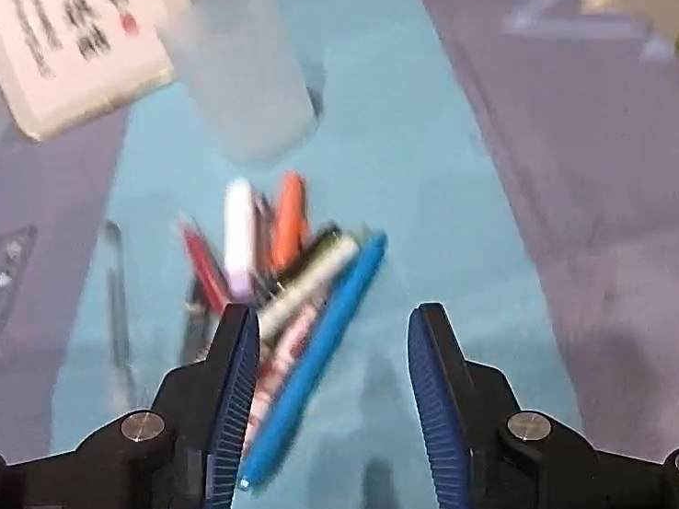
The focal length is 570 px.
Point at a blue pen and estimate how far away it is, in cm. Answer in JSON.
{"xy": [281, 422], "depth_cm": 21.8}
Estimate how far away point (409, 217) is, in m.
0.296
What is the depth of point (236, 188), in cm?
31.4
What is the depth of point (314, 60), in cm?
43.3
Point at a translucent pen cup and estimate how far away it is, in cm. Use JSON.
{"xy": [225, 43], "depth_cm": 30.1}
